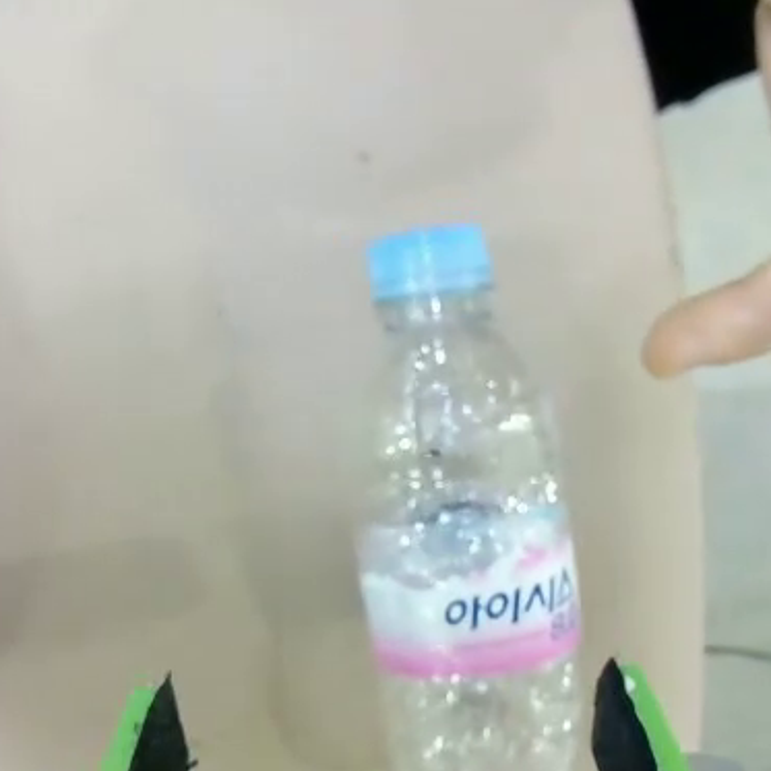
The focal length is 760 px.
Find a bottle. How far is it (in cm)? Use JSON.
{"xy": [466, 552], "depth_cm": 18.4}
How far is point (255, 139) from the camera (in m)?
0.203
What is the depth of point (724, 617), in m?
1.160
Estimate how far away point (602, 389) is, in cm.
22.1
